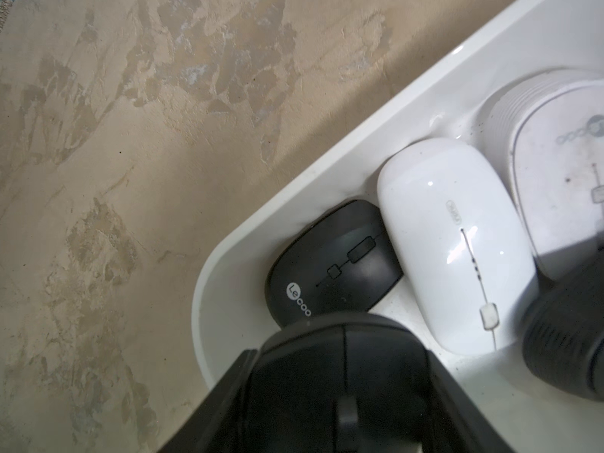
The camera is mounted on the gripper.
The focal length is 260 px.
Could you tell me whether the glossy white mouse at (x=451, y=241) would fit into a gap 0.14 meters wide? Yes.
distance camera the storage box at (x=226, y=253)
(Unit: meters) Approximately 0.118 meters.
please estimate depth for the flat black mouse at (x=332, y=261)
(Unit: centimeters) Approximately 14.1 centimeters.
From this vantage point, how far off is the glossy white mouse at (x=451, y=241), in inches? Approximately 4.4 inches.
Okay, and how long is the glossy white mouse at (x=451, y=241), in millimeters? Approximately 101 millimeters.
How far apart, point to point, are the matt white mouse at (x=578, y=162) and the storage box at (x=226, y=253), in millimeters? Approximately 159 millimeters.
